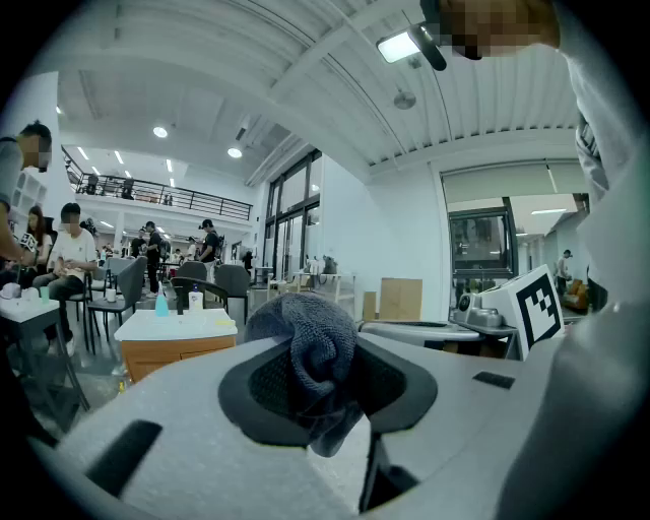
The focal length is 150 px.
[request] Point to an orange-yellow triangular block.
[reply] This image doesn't seem to have an orange-yellow triangular block in it.
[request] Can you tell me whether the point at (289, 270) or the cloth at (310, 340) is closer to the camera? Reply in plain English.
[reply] Between the cloth at (310, 340) and the point at (289, 270), the nearer to the camera turns out to be the cloth at (310, 340).
